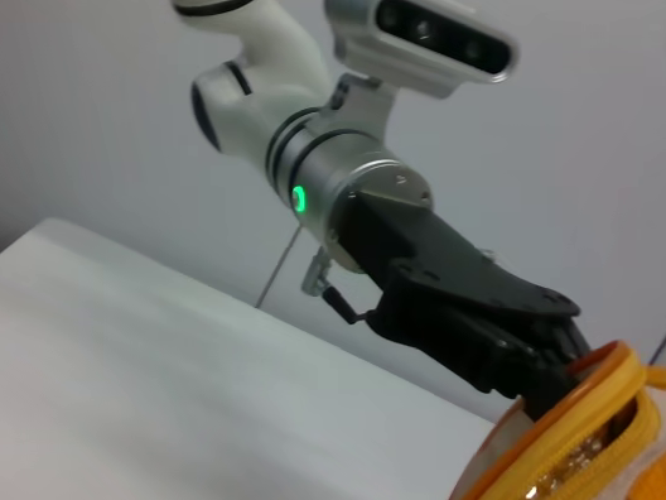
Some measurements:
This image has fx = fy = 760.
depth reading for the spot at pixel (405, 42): 0.359 m
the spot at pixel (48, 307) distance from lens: 0.647 m
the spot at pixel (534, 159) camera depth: 0.853 m
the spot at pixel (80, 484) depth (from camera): 0.458 m
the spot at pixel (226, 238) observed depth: 0.865 m
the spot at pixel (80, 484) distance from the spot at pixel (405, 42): 0.316 m
